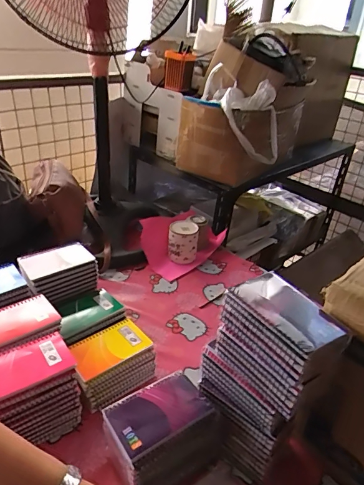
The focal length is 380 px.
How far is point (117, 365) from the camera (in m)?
0.627
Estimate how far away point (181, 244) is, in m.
1.000
